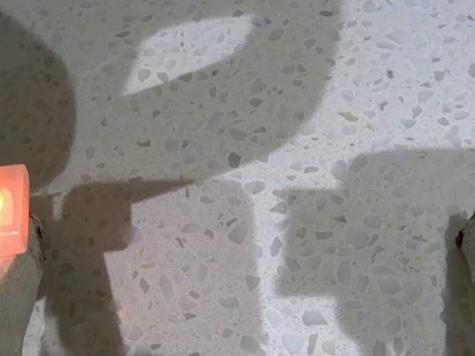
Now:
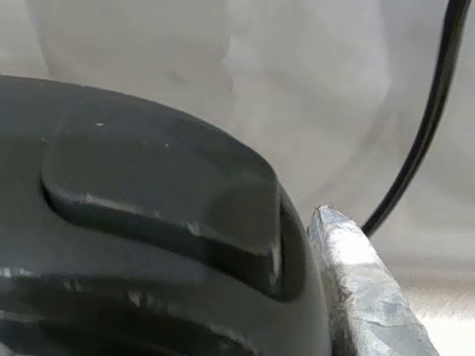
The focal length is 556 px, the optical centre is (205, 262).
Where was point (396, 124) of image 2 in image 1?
out of view
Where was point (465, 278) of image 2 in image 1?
out of view
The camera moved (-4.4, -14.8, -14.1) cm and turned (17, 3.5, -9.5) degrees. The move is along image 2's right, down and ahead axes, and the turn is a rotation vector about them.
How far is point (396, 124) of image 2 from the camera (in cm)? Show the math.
In image 1: out of view, so can't triangulate
Estimated depth ≈ 25.1 cm
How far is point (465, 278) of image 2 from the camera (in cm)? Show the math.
In image 1: out of view, so can't triangulate
Estimated depth ≈ 34.3 cm
